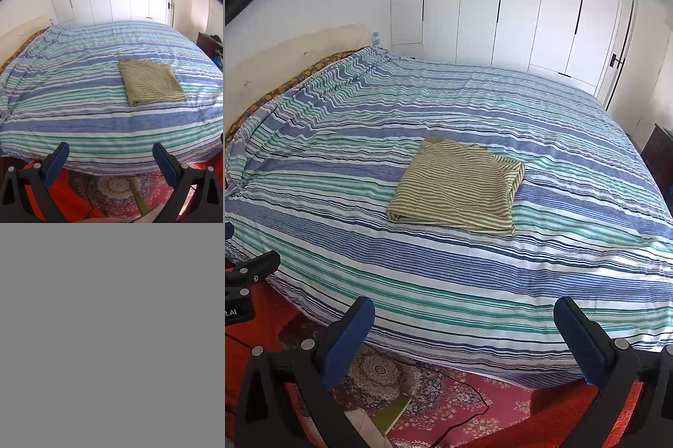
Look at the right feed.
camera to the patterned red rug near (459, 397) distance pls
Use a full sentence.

The patterned red rug near (459, 397) lies at roughly 53.0 cm from the camera.

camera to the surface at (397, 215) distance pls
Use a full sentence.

The surface at (397, 215) lies at roughly 37.9 cm from the camera.

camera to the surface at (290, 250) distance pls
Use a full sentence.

The surface at (290, 250) lies at roughly 33.6 cm from the camera.

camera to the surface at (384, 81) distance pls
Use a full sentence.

The surface at (384, 81) lies at roughly 96.8 cm from the camera.

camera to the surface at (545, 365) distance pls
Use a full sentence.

The surface at (545, 365) lies at roughly 22.7 cm from the camera.

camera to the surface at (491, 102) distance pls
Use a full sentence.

The surface at (491, 102) lies at roughly 74.3 cm from the camera.

